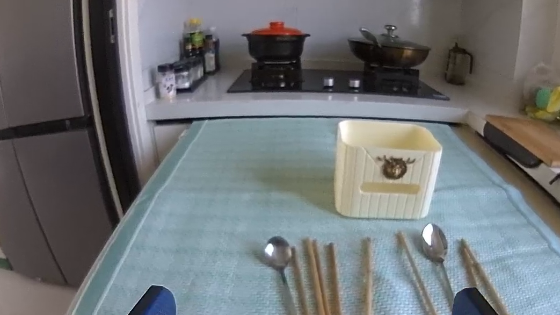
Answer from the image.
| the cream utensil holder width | 160 millimeters |
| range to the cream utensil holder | 483 millimeters |
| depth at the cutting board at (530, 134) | 743 millimeters |
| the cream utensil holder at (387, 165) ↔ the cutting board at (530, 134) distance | 555 millimeters |
